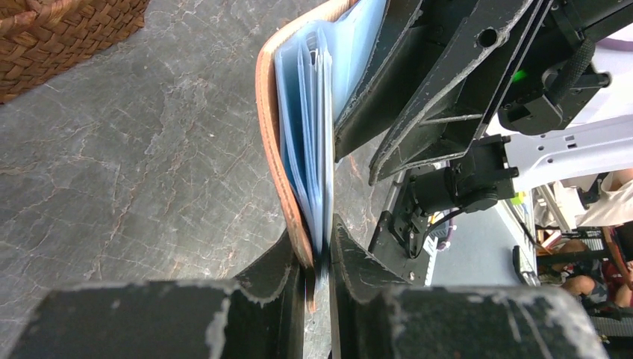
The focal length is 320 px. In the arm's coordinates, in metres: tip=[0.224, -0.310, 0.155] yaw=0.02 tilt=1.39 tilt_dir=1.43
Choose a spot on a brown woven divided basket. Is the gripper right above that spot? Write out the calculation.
Brown woven divided basket: at (56, 31)
Spot straight below the gripper: (194, 267)
Gap right in the image ≈ -0.121 m
Gap up in the image ≈ 0.100 m
Image right, in the arm's axes = (cos(yaw), sin(yaw)) = (cos(0.02), sin(0.02)) = (1.000, 0.020)
Image up, in the arm's axes = (-sin(yaw), cos(yaw)) = (-0.020, 1.000)
Move = gap right * image right + gap up * image up = -0.121 * (1.000, 0.020) + 0.100 * (-0.020, 1.000) = (-0.123, 0.098) m
New position = tip + move = (0.224, -0.310) + (-0.123, 0.098) = (0.101, -0.212) m
Length of the move = sqrt((-0.123)^2 + 0.098^2) = 0.157 m
Lined up (within 0.02 m)? 0.157 >= 0.02, so no
